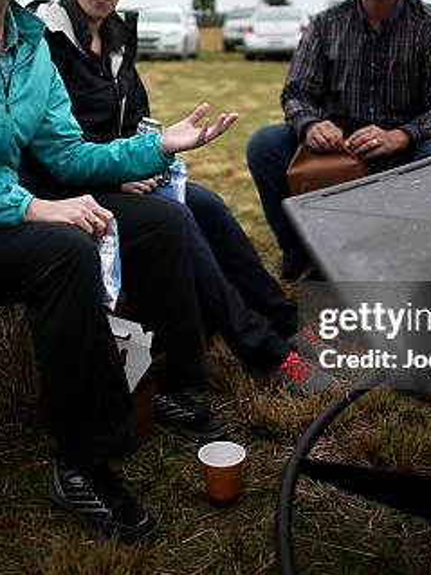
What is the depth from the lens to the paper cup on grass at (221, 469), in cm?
189.0
